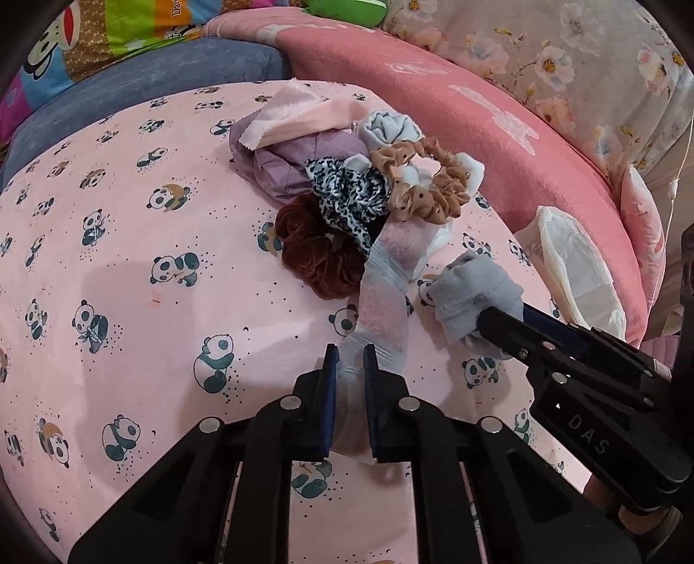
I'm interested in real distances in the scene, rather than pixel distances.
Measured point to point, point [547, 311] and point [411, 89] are 0.415m apart.
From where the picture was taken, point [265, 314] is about 0.146m away.
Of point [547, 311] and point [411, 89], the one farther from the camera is point [411, 89].
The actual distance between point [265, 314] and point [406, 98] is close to 0.451m.
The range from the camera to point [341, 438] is 0.104m.
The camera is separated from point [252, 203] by 0.180m.
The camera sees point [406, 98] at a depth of 0.389m.
